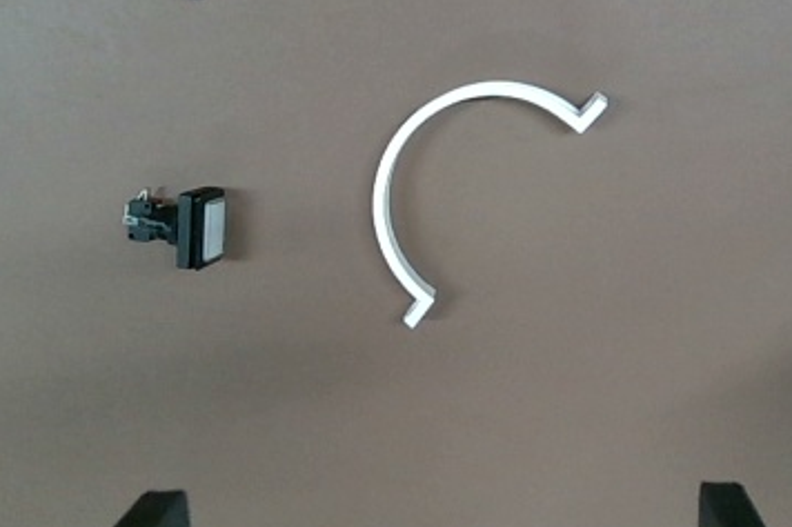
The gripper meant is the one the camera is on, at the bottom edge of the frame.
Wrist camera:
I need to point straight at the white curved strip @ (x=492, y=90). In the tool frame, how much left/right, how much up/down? right by 3 millimetres and up by 85 millimetres
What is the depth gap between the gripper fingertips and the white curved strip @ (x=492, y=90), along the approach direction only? 407 millimetres
